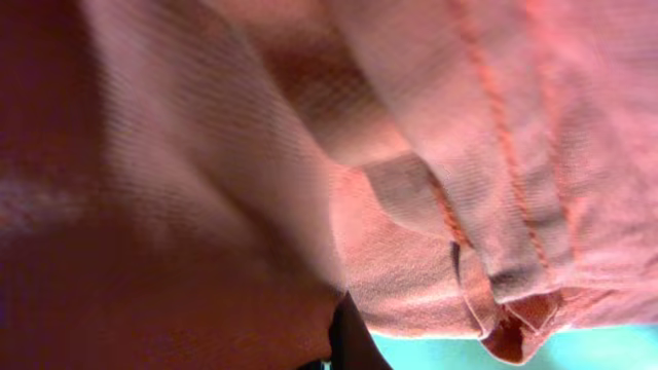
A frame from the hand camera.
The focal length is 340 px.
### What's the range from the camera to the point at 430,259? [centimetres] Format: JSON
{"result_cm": 13}

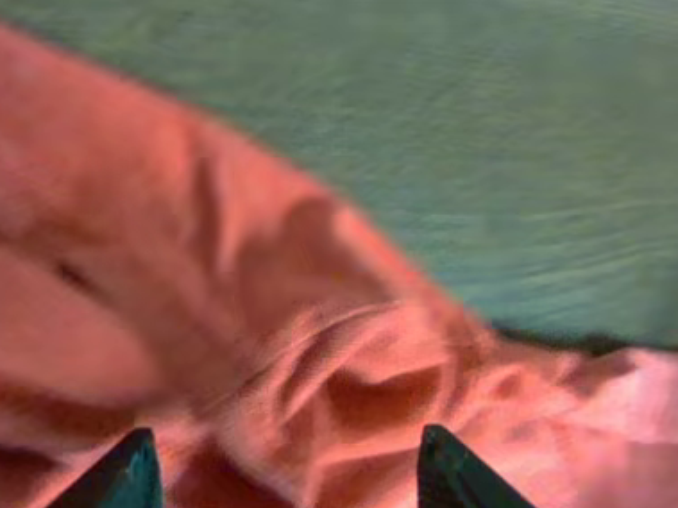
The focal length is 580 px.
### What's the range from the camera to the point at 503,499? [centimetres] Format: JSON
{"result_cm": 7}

